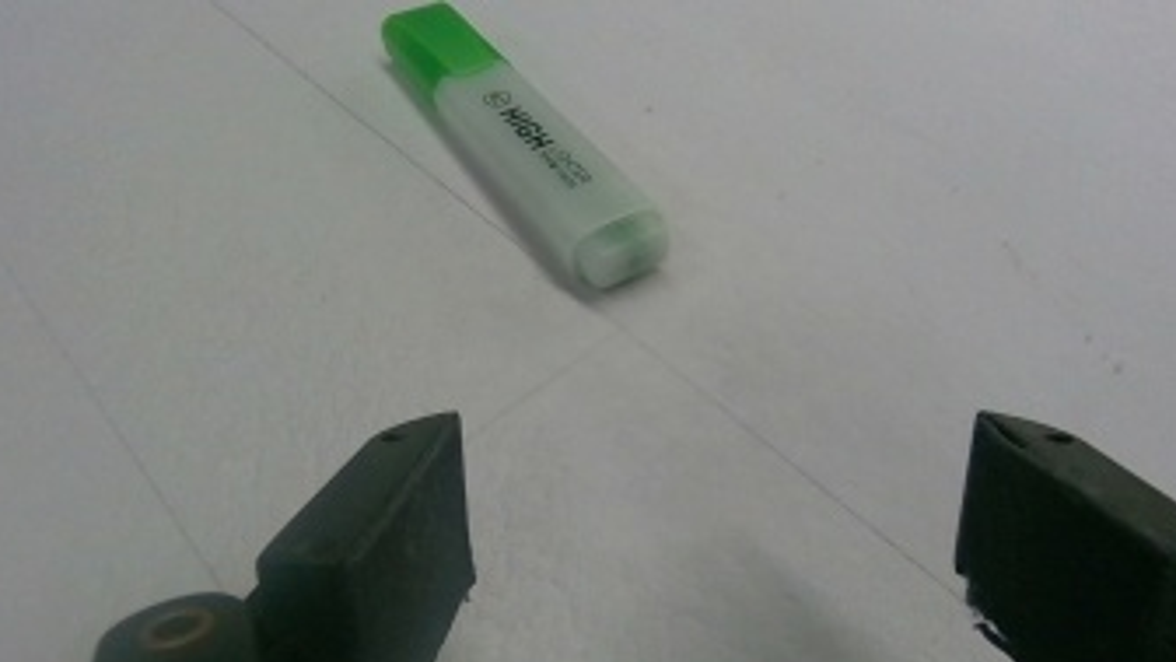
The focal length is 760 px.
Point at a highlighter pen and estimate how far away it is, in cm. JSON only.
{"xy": [582, 211], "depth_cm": 17.1}
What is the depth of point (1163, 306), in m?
0.179
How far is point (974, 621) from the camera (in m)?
0.135
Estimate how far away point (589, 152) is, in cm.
18.3
